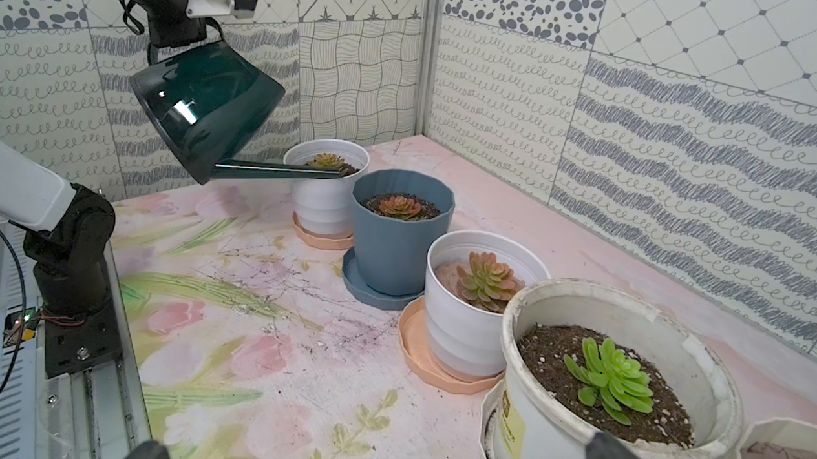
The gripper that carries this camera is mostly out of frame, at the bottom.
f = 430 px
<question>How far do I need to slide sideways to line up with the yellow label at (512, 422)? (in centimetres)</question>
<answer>Right by 11.6 centimetres</answer>
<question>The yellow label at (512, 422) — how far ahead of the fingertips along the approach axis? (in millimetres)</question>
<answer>Approx. 188 millimetres</answer>
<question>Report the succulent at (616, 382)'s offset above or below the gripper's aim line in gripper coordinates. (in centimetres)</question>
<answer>Down by 17.2 centimetres</answer>
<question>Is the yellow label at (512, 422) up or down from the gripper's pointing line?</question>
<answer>Down</answer>
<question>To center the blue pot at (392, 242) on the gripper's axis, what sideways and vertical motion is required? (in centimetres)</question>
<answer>Right by 2.2 centimetres, down by 18.0 centimetres</answer>
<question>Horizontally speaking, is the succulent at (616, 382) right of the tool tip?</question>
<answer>Yes</answer>
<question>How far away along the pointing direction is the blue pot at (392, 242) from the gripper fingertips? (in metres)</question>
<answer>Approx. 0.394 metres</answer>
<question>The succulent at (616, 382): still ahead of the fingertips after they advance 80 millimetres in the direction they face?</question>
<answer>Yes</answer>
